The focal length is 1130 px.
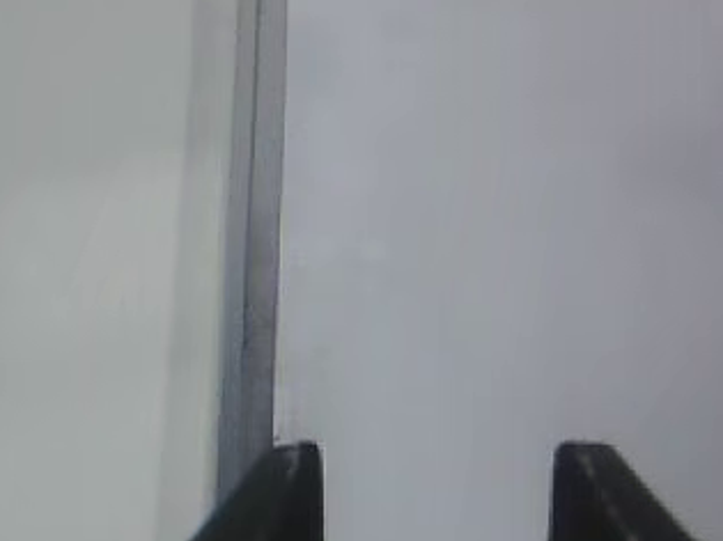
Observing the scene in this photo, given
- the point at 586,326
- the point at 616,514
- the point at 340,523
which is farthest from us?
the point at 586,326

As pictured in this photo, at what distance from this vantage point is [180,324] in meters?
0.373

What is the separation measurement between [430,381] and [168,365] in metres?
0.085

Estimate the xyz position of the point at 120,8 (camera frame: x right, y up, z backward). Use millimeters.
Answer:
(-88, 97, -417)

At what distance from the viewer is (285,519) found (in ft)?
0.324

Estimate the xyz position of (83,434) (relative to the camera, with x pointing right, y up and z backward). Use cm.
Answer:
(-8.5, -5.0, -35.4)

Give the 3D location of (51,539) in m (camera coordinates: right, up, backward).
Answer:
(-0.090, -0.079, -0.340)

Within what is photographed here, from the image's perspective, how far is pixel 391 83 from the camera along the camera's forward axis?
0.416 m

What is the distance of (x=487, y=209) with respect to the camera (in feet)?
1.321

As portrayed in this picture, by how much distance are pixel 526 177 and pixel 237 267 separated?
0.112 m

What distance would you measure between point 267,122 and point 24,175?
0.083 m

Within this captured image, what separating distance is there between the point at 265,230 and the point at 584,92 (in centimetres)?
13.9

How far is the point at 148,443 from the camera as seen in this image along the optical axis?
1.168 feet

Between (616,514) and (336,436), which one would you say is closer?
(616,514)

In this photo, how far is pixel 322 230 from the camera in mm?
388

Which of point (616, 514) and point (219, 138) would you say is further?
point (219, 138)

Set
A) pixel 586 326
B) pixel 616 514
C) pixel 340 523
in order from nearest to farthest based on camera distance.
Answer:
pixel 616 514 < pixel 340 523 < pixel 586 326

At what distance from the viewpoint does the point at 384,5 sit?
430 millimetres

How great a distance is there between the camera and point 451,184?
1.324ft

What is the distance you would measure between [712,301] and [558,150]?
7.9cm

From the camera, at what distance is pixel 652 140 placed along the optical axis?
428 mm

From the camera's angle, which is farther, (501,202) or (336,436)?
(501,202)

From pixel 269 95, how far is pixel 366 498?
0.485ft
